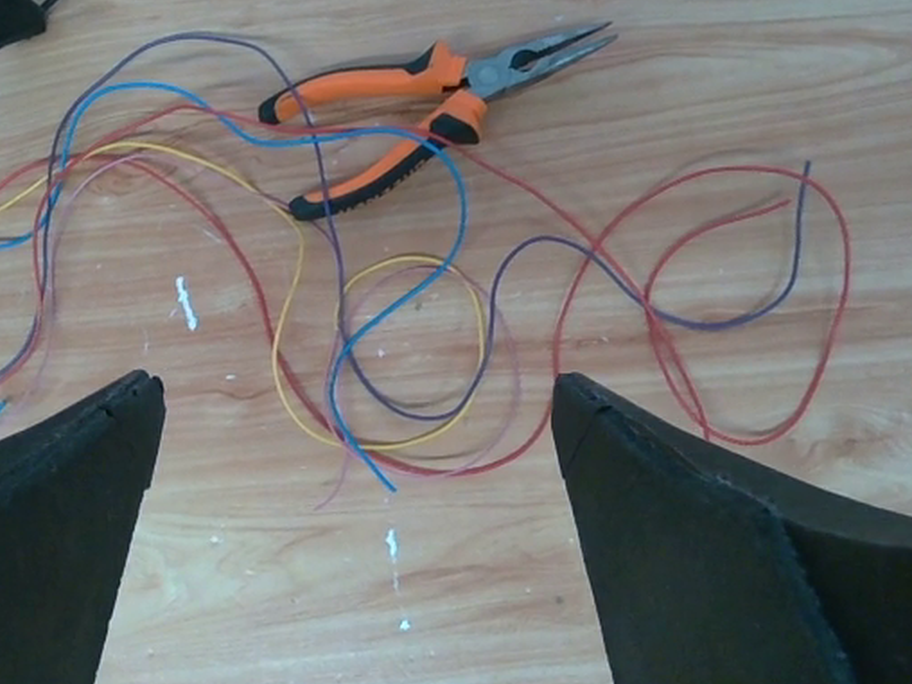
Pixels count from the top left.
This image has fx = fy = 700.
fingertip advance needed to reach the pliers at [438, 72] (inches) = 7
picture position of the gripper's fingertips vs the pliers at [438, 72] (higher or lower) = lower
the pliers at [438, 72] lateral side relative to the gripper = right
